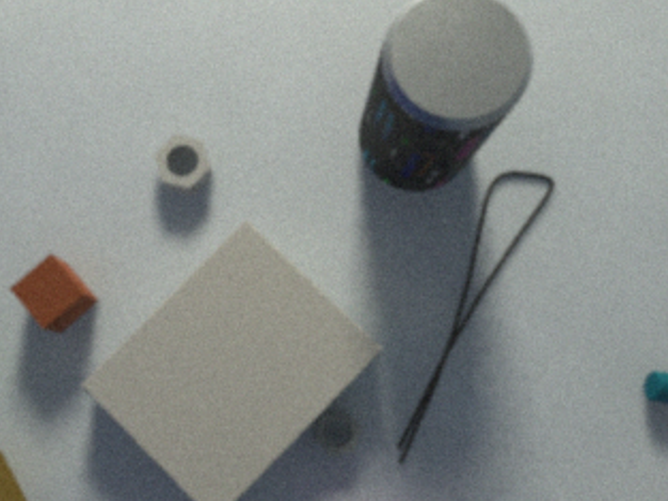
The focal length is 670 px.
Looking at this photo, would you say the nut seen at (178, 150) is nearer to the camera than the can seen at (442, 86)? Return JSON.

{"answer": false}

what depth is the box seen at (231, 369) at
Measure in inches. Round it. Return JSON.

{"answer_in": 15}

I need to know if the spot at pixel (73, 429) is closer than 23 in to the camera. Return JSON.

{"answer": true}

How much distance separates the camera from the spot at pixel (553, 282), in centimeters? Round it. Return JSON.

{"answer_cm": 44}

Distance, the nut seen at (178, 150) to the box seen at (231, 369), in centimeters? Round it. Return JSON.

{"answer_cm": 15}

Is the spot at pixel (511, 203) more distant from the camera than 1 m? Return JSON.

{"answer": false}

